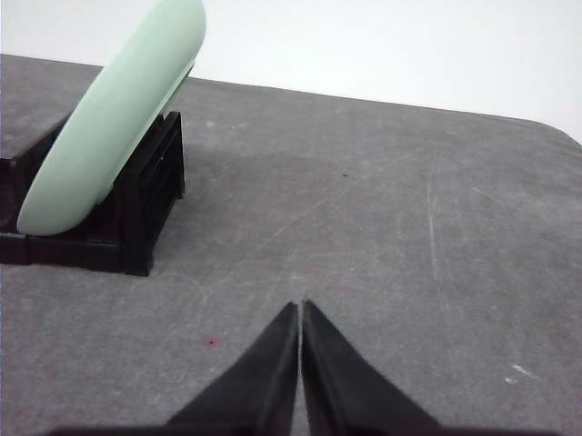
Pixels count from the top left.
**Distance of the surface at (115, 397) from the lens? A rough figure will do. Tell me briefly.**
Roughly 214 millimetres.

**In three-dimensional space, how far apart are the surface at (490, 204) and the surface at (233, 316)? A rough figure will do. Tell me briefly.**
It comes to 308 millimetres.

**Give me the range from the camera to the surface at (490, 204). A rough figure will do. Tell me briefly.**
Close to 437 millimetres.

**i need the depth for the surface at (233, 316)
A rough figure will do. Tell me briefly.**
I'd estimate 269 millimetres.

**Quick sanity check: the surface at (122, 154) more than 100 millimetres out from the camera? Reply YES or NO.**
YES

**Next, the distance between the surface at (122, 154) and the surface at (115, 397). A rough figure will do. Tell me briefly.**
About 128 millimetres, straight-line.

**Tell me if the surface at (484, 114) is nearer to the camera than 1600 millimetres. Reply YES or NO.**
YES

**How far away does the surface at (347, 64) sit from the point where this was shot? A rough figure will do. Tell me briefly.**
Depth: 663 millimetres.

